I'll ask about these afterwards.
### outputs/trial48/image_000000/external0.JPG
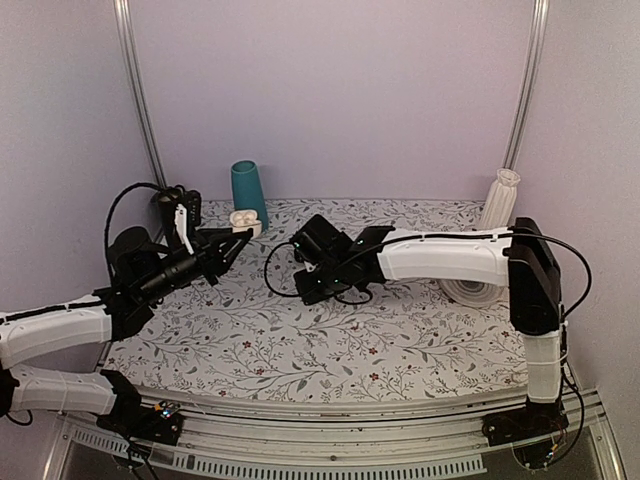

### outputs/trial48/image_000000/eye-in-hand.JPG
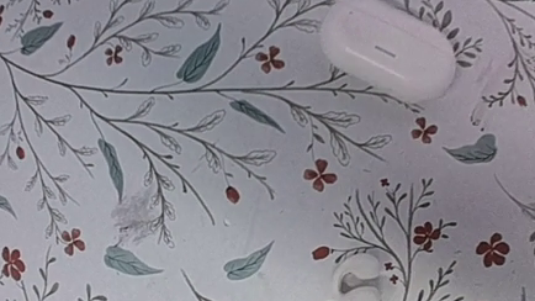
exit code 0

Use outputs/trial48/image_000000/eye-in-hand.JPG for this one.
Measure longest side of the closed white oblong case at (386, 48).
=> 6.6 centimeters
